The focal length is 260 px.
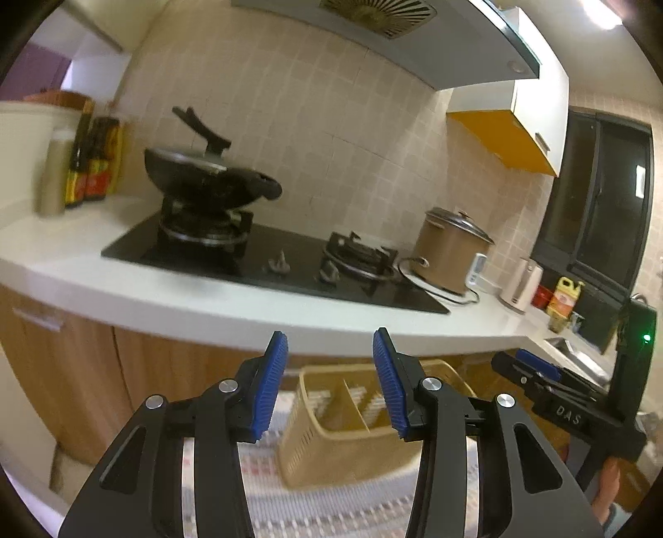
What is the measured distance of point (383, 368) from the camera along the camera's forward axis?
0.091 metres

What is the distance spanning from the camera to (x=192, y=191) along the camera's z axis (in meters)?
0.399

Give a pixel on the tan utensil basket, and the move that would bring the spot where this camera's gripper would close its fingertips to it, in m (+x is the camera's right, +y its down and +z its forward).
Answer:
(352, 438), offset (0.016, 0.084, 0.026)

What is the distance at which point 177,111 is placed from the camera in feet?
1.127

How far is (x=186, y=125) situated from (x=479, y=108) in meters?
1.051

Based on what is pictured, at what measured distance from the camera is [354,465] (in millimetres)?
197

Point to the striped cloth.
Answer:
(331, 505)

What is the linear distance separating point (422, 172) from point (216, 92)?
84.2 centimetres

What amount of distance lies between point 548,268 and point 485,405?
5.100ft

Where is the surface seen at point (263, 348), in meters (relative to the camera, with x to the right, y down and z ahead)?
(-0.092, 0.100, 0.326)

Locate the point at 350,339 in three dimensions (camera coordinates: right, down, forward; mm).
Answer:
(29, 96, 369)

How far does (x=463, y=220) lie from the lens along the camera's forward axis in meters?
0.740

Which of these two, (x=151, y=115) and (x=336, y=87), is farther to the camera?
(x=336, y=87)

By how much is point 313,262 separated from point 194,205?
29.0 centimetres

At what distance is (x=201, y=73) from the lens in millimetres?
551

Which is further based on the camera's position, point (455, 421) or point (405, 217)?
point (405, 217)

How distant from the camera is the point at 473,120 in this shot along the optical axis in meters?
0.812

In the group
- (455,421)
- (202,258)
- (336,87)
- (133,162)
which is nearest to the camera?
(455,421)

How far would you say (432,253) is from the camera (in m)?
0.794
